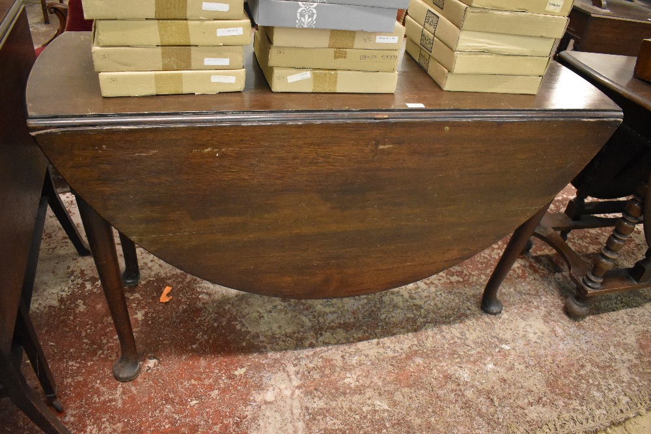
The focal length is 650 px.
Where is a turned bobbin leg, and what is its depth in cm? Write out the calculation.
Pixel: (616, 239)
Opposite edges: (589, 287), (645, 183)
Span in the image = √((645 − 589)² + (287 − 183)²) = 118 px
Actual span ≈ 33.0 cm
Depth = focal length × actual span / span in the image = 650 × 33.0 / 118 = 181.8 cm
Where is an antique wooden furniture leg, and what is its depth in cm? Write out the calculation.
Pixel: (112, 289)
Opposite edges: (78, 195), (133, 379)
Span in the image = √((133 − 78)² + (379 − 195)²) = 192 px
Actual span ≈ 42.5 cm
Depth = focal length × actual span / span in the image = 650 × 42.5 / 192 = 143.9 cm
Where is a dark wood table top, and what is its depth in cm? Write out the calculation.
Pixel: (314, 170)
Opposite edges: (55, 166), (574, 175)
Span in the image = √((574 − 55)² + (175 − 166)²) = 519 px
Actual span ≈ 106.6 cm
Depth = focal length × actual span / span in the image = 650 × 106.6 / 519 = 133.5 cm
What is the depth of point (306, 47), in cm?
125.8
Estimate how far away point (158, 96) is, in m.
1.23
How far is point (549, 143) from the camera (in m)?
1.41
